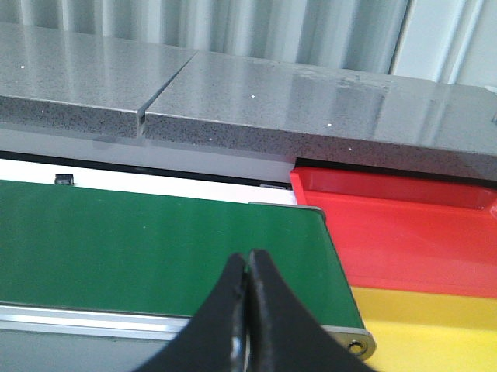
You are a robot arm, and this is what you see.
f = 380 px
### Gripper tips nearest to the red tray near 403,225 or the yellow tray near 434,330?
yellow tray

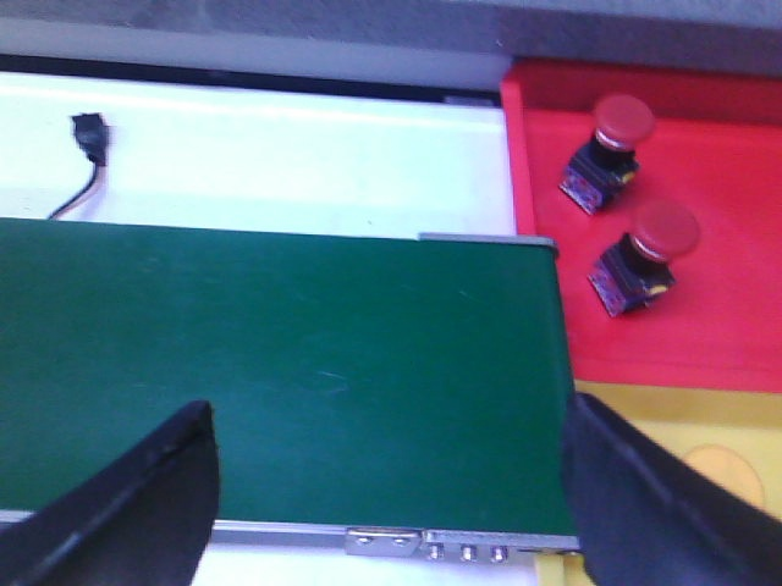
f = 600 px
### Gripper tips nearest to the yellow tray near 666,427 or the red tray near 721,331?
yellow tray

